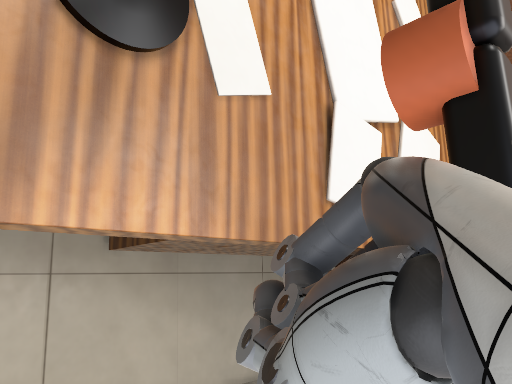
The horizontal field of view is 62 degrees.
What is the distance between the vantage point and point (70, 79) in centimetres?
60.3

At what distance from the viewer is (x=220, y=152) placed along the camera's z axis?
0.790 m

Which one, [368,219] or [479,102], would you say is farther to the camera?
[479,102]

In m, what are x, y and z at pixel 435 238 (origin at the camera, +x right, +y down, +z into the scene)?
(0.036, 0.009, 0.085)

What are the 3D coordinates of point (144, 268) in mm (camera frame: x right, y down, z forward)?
(-383, 263, 1462)

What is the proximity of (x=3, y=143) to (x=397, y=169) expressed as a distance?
541 mm

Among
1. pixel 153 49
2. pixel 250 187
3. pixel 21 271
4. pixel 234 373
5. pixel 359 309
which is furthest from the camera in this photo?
pixel 234 373

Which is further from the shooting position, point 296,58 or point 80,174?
point 296,58

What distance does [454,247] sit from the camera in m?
0.078

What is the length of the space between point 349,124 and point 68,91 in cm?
70.8

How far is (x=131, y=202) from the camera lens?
0.639m

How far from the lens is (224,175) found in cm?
78.7

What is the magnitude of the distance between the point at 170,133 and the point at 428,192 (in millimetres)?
651

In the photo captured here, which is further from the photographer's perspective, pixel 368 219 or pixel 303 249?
pixel 303 249

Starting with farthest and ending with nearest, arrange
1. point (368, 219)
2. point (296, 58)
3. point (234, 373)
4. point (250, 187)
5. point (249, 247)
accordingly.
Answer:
point (234, 373)
point (249, 247)
point (296, 58)
point (250, 187)
point (368, 219)

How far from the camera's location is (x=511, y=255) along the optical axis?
0.221 ft

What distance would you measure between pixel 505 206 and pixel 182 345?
5.144 feet

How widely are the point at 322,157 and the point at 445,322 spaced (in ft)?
3.202

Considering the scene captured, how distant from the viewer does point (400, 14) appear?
5.013ft

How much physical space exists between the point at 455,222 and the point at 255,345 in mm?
87

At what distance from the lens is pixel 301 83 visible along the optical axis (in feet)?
3.362

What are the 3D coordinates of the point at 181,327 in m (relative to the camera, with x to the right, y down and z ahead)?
(-0.267, 0.486, 1.528)

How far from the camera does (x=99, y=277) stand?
1.343 meters
